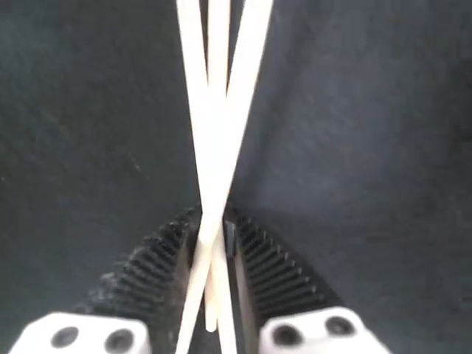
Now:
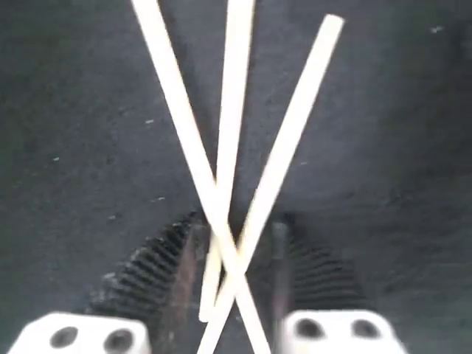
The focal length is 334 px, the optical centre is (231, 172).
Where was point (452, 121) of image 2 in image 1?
out of view
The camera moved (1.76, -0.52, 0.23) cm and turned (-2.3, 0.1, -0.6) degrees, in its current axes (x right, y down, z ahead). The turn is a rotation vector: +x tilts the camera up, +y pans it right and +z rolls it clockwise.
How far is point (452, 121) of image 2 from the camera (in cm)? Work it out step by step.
Same point in image 1: out of view, so can't triangulate
Depth by eye ≈ 10.2 cm
